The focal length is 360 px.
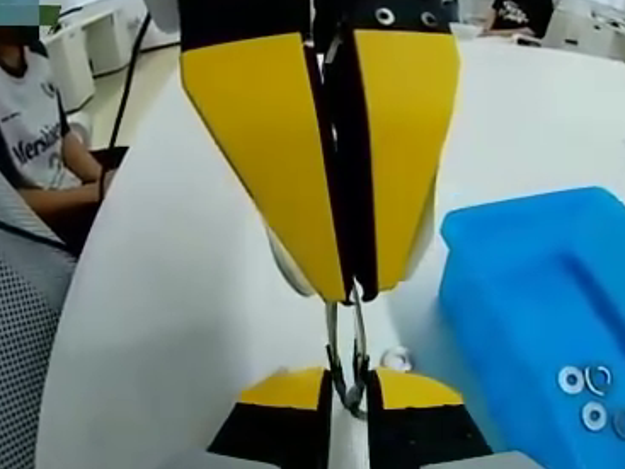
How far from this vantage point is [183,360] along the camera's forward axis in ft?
0.545

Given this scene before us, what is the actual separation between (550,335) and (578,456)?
0.094 meters

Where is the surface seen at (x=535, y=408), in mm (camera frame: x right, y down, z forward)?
(75, 63, 98)

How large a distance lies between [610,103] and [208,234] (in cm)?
60.5

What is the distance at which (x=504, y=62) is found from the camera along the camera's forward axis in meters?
0.522

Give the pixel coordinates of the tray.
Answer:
[538,253]

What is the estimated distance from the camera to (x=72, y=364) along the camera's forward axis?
0.161 meters

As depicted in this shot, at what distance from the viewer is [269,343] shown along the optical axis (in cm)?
17.3

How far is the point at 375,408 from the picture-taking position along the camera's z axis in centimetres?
8.1

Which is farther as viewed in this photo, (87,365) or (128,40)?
(128,40)

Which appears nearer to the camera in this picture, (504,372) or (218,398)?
(504,372)

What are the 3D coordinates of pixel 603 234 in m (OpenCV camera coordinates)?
(0.171, 0.003, 0.162)

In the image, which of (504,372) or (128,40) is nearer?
(504,372)

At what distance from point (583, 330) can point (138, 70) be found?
4.077 metres

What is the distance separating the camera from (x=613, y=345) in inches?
5.51

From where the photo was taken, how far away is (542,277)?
0.183 meters

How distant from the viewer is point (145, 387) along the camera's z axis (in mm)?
154

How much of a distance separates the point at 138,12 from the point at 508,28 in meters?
3.891
